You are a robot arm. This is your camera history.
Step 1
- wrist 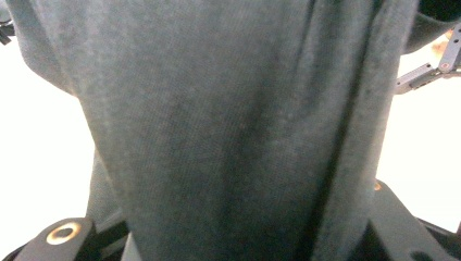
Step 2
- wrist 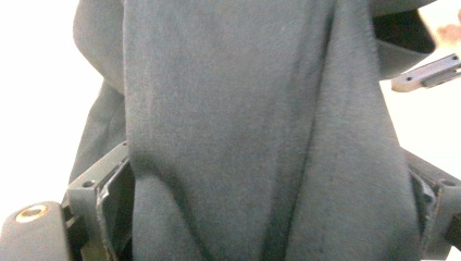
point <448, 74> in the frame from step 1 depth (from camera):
212 mm
